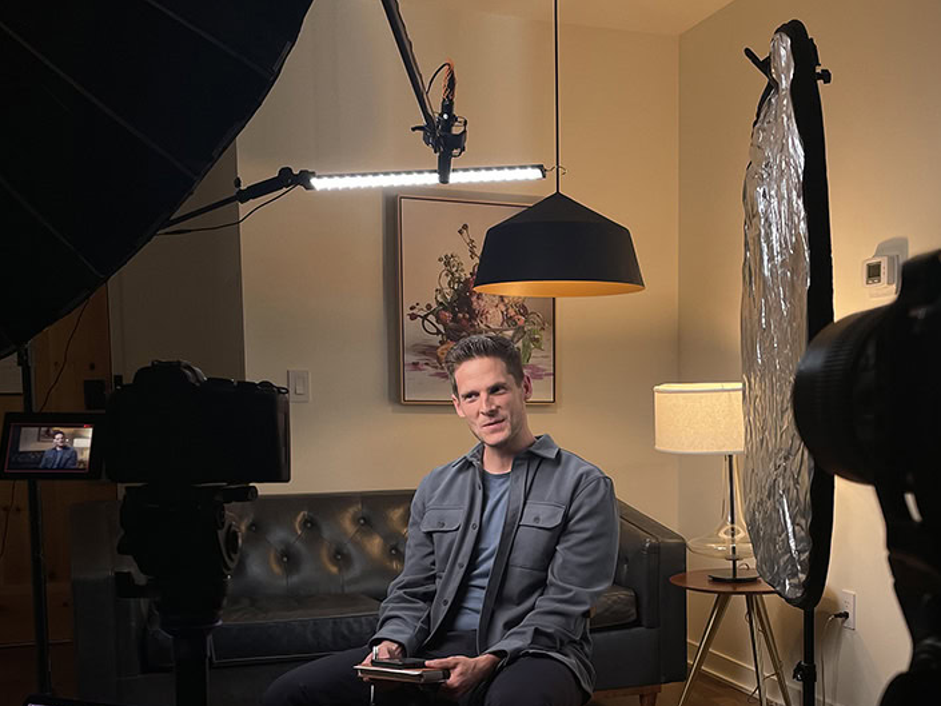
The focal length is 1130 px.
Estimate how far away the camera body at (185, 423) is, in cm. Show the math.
Edge pixels: (104, 423), (290, 423)
Physical span ≈ 17.3 cm
Apparent span = 290 − 104 = 186 px
Depth = focal length × physical span / apparent span = 1130 × 17.3 / 186 = 105.1 cm
